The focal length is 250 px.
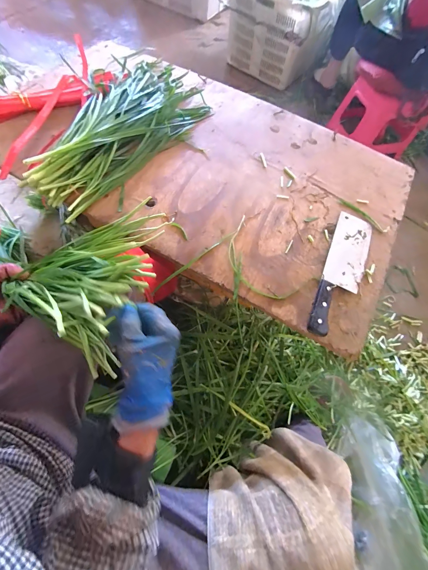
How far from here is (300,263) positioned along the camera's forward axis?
456 millimetres

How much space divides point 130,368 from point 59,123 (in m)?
0.594

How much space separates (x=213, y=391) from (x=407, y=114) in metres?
1.338

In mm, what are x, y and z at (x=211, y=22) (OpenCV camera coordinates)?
(-19, -1741, 1672)

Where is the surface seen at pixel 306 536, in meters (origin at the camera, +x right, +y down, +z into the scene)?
(0.109, 0.295, 0.296)

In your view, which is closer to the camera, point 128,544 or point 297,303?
point 128,544

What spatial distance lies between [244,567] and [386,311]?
886mm

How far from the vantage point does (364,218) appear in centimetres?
51.6

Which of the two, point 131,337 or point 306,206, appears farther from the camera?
point 306,206

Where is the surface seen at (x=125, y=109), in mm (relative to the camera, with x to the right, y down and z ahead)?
(-190, -376, 540)

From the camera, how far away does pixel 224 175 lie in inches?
20.77

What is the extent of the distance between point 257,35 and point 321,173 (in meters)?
1.243

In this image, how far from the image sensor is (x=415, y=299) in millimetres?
925

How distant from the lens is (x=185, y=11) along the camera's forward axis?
1711 millimetres

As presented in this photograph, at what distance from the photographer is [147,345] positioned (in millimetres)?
276

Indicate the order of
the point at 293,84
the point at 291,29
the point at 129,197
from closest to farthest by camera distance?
1. the point at 129,197
2. the point at 291,29
3. the point at 293,84

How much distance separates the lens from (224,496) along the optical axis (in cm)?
35.0

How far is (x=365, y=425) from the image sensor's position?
65.9 centimetres

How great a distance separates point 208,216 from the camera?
48.2 centimetres

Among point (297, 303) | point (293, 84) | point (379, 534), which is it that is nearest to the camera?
point (297, 303)

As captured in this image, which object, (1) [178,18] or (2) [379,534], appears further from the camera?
(1) [178,18]

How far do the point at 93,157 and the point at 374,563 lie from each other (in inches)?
39.69

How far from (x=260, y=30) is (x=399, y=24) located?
636 mm
